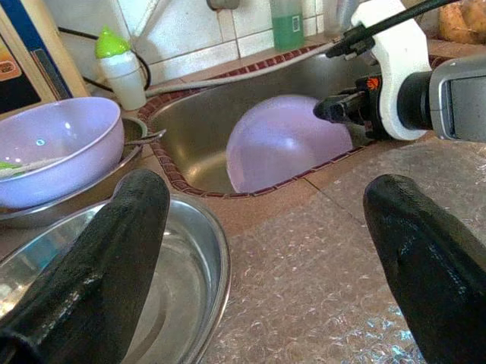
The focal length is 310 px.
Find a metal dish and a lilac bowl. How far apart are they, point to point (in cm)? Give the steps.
Metal dish: pixel (190, 290), depth: about 18.4 cm
Lilac bowl: pixel (78, 130), depth: about 32.2 cm
Offset in the image plane: about 18.6 cm
Depth offset = 32.2 - 18.4 = 13.8 cm
Distance = sqrt(offset in the image plane^2 + depth offset^2) = sqrt(18.6^2 + 13.8^2) = 23.2 cm
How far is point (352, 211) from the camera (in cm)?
21.9
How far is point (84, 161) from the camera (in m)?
0.244
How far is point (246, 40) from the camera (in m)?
0.611
